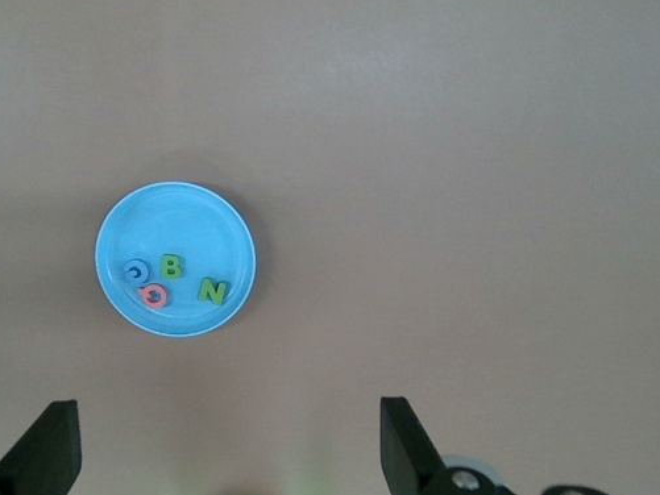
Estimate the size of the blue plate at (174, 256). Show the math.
True span ≈ 19.6 cm
Edges: (96, 259), (254, 259)
Span in pixels = 254 - 96 = 158 px
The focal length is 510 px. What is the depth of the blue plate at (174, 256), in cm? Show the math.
Depth = focal length × true span / span in pixels = 510 × 19.6 / 158 = 63.3 cm
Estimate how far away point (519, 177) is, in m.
0.616
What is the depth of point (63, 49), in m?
0.607
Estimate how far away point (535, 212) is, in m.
0.623
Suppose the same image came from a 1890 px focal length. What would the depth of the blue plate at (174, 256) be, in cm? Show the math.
Depth = focal length × true span / span in pixels = 1890 × 19.6 / 158 = 234.5 cm
